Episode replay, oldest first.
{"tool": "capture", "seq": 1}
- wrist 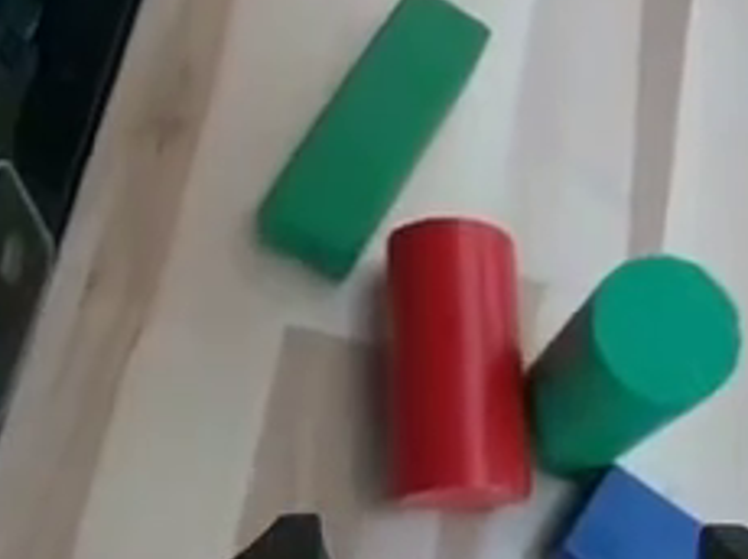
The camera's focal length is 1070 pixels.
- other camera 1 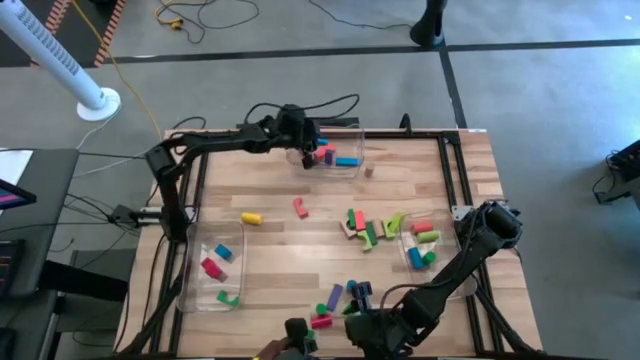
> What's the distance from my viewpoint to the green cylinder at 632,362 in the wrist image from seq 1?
~19.2 cm
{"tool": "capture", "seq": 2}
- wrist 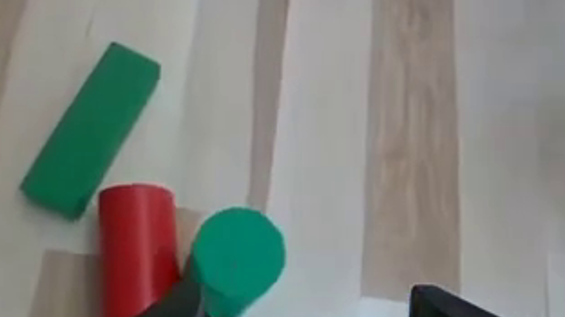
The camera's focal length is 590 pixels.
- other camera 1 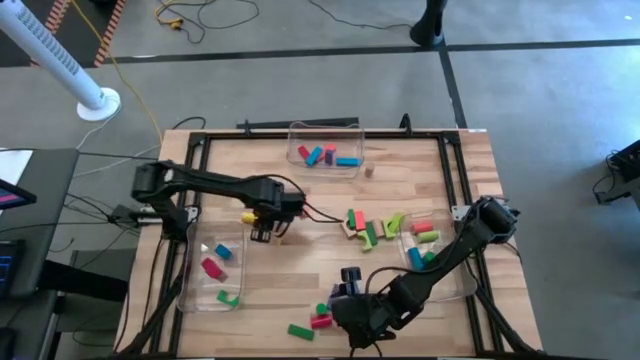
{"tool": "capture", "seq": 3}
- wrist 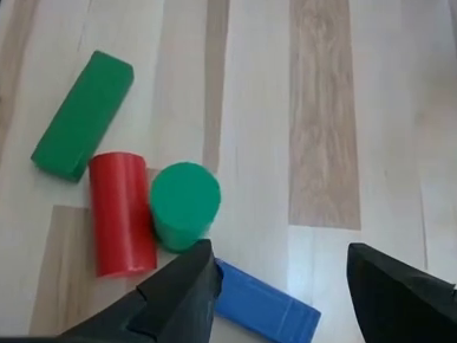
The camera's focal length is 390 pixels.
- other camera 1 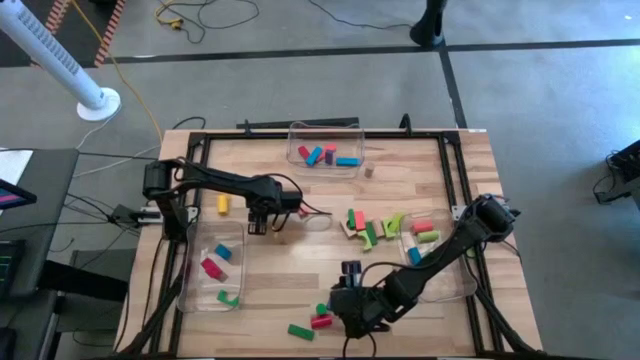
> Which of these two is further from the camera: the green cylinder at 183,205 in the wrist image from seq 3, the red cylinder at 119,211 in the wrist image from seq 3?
the red cylinder
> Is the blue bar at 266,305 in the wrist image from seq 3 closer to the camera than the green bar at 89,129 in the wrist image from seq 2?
yes
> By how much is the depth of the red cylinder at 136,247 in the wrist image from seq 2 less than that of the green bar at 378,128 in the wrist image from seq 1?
3.7 cm
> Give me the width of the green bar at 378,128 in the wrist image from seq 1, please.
~2.6 cm
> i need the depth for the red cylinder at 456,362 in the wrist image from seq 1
~22.1 cm
